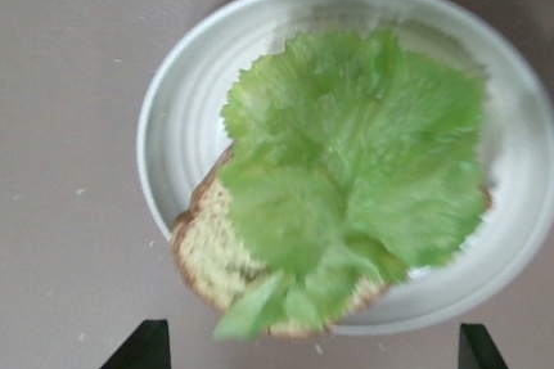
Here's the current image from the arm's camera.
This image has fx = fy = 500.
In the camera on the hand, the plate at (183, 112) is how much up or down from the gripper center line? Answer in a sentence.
Looking through the wrist camera, the vertical separation between the gripper's forward line and the plate is 7.0 centimetres up.
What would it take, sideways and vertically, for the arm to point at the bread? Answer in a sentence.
Getting the TCP in line with the bread takes 6.4 centimetres left and 0.2 centimetres up.
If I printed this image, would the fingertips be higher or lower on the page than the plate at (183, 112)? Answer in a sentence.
The fingertips are lower in the image.
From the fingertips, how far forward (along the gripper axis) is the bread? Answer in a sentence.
The fingertips would draw even with the bread after a forward move of 8.7 centimetres.
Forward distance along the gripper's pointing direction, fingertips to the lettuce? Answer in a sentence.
Moving straight along its axis, the tool tip reaches the level of the lettuce after 2.9 centimetres.
